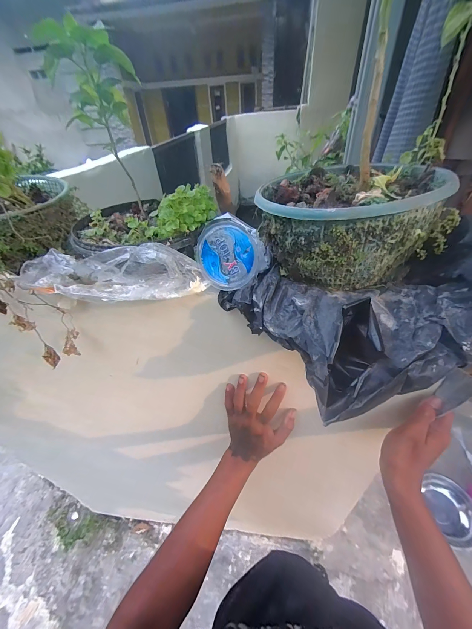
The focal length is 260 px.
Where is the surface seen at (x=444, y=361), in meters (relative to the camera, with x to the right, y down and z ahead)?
(0.172, 0.038, 0.211)

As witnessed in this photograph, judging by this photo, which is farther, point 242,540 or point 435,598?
point 242,540

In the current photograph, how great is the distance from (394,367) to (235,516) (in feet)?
4.594

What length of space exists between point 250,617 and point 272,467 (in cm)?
92.2

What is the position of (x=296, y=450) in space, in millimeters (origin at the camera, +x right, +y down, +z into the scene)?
(306, 688, 1296)

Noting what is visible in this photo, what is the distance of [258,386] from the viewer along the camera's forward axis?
39.7 centimetres

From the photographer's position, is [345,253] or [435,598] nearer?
[345,253]

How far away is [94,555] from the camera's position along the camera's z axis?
142.0 centimetres

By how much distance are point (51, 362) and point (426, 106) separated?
105.4 centimetres

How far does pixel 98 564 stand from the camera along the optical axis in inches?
54.76

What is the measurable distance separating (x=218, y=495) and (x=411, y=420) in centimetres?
30.9

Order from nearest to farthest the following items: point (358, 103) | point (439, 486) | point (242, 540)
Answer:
point (358, 103) → point (439, 486) → point (242, 540)

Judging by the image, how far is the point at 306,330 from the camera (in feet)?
0.784

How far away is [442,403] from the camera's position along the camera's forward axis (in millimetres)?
330

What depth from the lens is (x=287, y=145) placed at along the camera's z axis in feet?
4.483

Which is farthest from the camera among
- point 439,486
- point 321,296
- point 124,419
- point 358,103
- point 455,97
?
point 439,486

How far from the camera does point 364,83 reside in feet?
2.776

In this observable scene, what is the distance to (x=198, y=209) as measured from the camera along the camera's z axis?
0.313 meters

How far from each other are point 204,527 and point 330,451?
3.395 ft

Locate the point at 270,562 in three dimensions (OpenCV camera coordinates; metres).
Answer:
(0.061, 0.447, 0.460)

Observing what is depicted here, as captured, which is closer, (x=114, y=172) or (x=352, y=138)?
(x=352, y=138)

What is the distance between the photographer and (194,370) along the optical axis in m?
0.428

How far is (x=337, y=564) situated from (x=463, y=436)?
824mm
